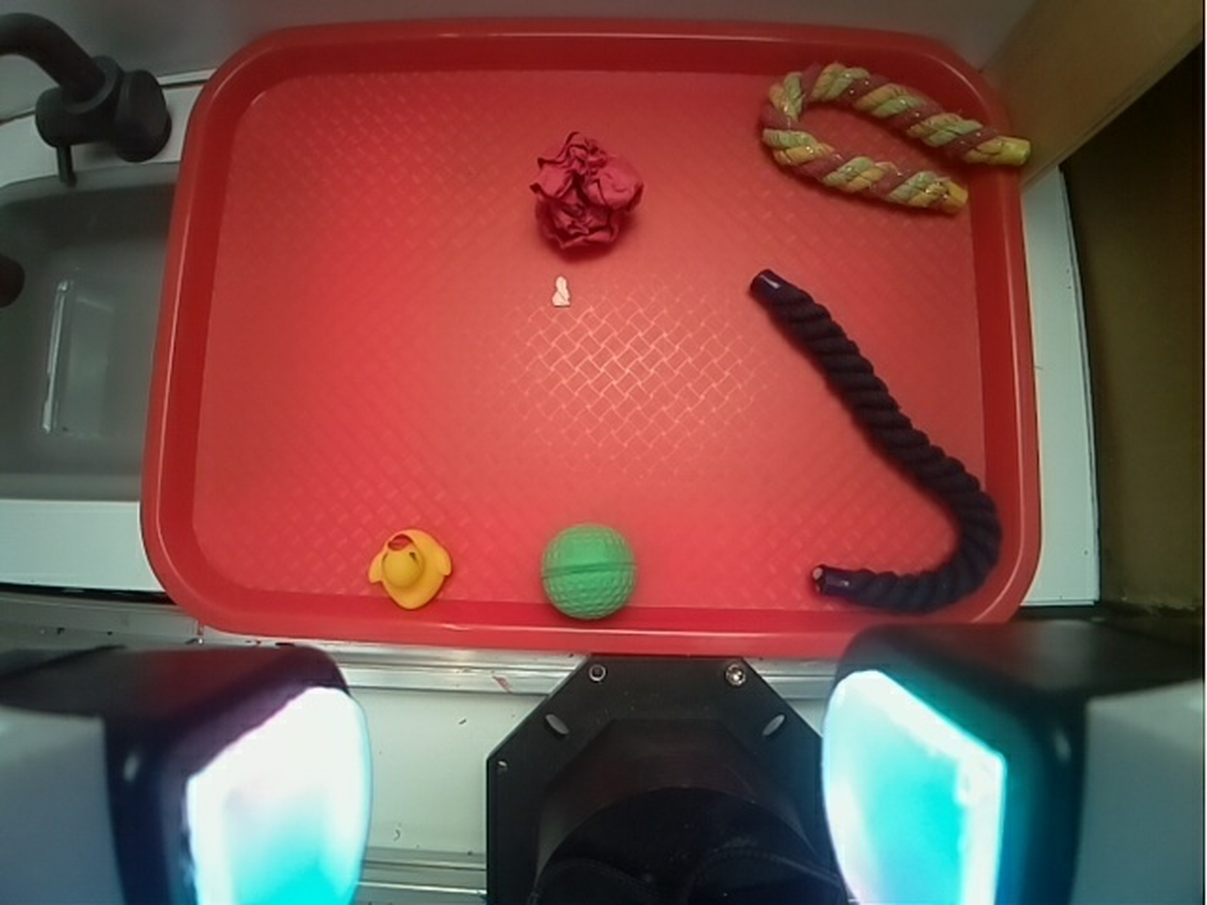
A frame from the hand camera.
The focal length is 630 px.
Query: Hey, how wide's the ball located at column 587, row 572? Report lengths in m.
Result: 0.039
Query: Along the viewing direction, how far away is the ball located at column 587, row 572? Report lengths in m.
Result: 0.261
